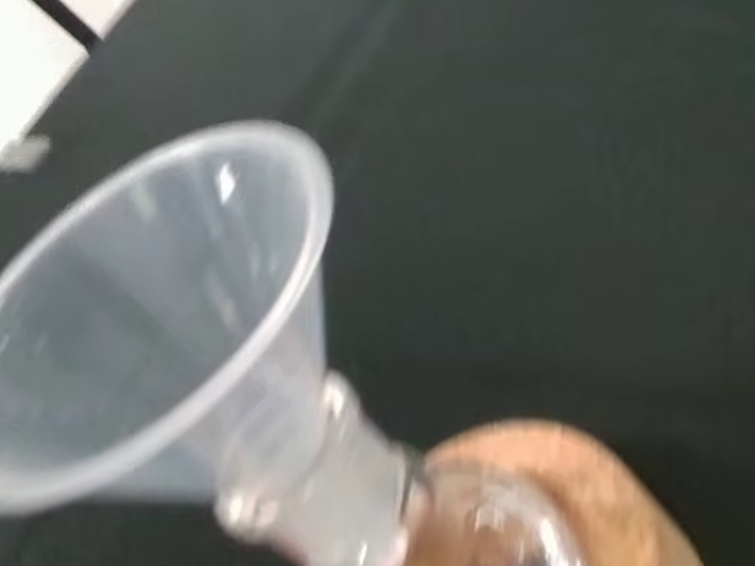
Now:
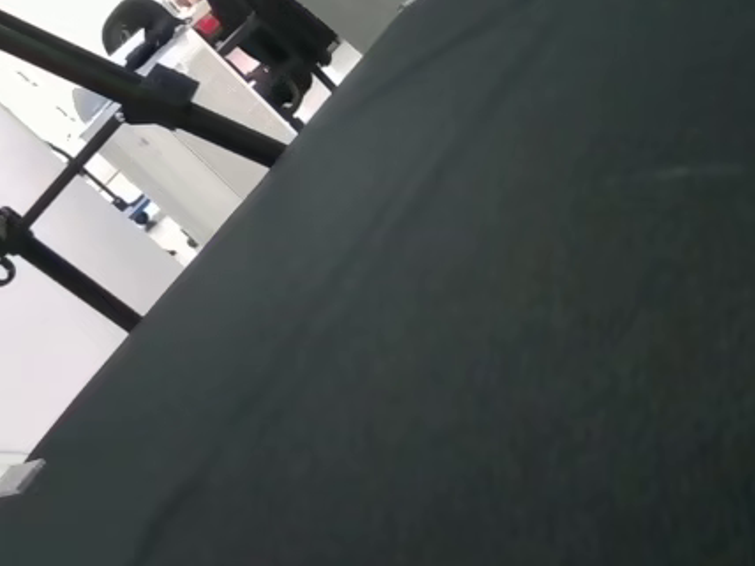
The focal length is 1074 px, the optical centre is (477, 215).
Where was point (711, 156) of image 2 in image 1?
[716, 9]
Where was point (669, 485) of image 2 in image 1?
[686, 252]
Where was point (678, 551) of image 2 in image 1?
[693, 292]
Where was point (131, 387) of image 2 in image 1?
[133, 88]
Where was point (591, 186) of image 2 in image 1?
[609, 7]
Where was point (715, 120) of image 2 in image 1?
out of view
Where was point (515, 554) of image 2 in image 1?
[571, 281]
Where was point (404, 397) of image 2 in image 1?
[454, 154]
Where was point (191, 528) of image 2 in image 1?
hidden
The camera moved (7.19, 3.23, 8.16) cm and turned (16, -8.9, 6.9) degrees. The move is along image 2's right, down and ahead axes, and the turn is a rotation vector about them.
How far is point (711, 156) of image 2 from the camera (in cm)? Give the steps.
In image 1: (716, 9)
Lens distortion: small
With the camera's turn undone = (716, 9) rotated by (-16, 8.9, -6.9) degrees = (884, 271)
Shift in x = 884 − 711 = 173 px
Pixels from centre = 884 − 477 = 407 px
Depth = (focal length × move right − pixels from centre × move ahead) ÷ shift = (1074 × 7.19 − 407 × 8.16) ÷ 173 = (7722.06 − 3321.12) ÷ 173 = 4400.94 ÷ 173 = 25.4 cm
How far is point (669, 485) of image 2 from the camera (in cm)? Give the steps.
In image 1: (686, 252)
Lens distortion: small
With the camera's turn undone = (686, 252) rotated by (-16, 8.9, -6.9) degrees = (904, 533)
Shift in x = 904 − 669 = 235 px
Pixels from centre = 904 − 477 = 427 px
Depth = (focal length × move right − pixels from centre × move ahead) ÷ shift = (1074 × 7.19 − 427 × 8.16) ÷ 235 = (7722.06 − 3484.32) ÷ 235 = 4237.74 ÷ 235 = 18.0 cm
